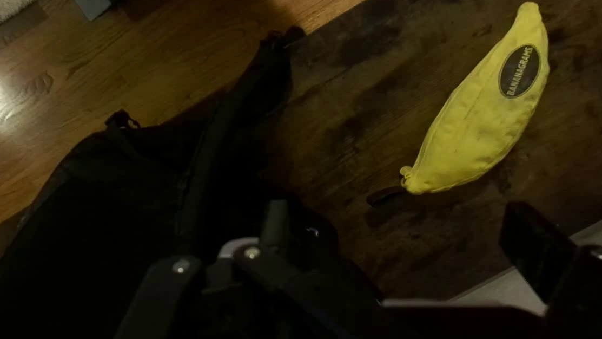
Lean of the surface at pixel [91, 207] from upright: 75 deg
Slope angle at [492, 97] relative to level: 26 deg
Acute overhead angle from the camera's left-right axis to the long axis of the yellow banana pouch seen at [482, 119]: 60 deg
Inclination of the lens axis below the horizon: 78 deg
